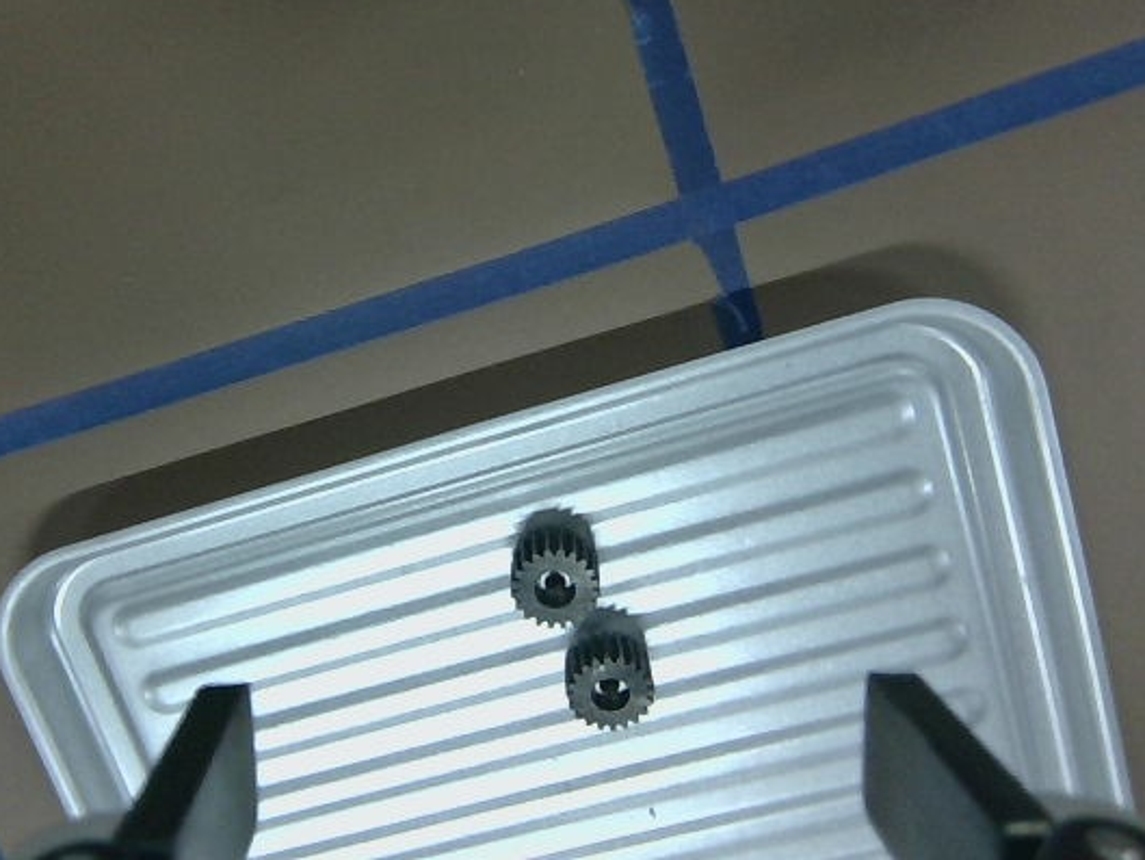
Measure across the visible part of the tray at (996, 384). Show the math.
Physical span ≈ 26.0 cm
Edges: (43, 768), (1081, 542)
Span in the image = √((1081 − 43)² + (768 − 542)²) = 1062 px
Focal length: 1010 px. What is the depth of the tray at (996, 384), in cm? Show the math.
Depth = focal length × physical span / span in the image = 1010 × 26.0 / 1062 = 24.7 cm
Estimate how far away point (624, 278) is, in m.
0.235
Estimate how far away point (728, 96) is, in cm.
22.5
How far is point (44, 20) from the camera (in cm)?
23.0
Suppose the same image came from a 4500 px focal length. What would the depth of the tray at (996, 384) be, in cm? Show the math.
Depth = focal length × physical span / span in the image = 4500 × 26.0 / 1062 = 110.2 cm
